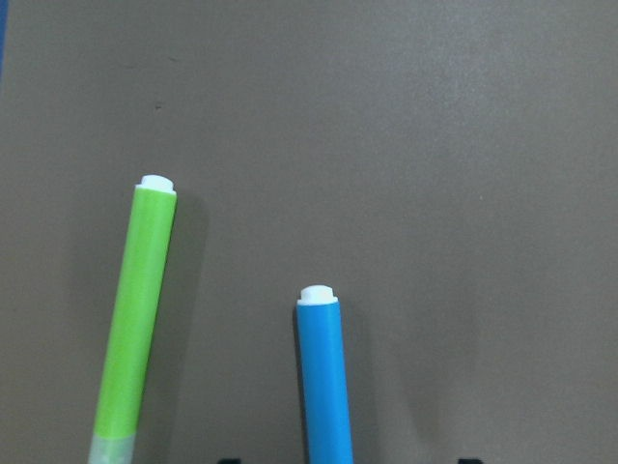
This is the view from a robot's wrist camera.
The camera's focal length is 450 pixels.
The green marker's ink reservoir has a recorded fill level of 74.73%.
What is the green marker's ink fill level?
The green marker's ink fill level is 74.73%.

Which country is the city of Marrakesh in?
Marrakesh is in Morocco.

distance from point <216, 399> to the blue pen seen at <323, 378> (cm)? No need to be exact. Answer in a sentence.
I get 4 centimetres.

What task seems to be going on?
The gripper seems to be lining up to pick up a marker.

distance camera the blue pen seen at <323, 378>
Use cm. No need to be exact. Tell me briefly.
Estimated at 16 centimetres.

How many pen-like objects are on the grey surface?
There are two pen-like objects on the grey surface.

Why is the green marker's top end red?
It's white, not red.

